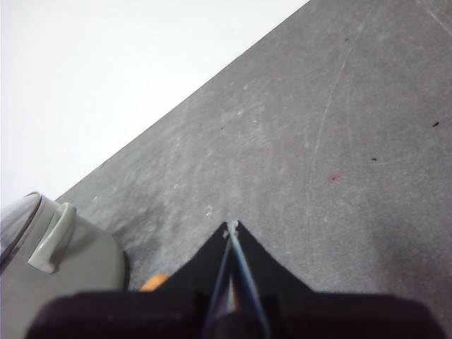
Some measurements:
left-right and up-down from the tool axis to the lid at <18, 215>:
27.6 cm left, 13.4 cm down
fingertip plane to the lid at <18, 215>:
24.9 cm
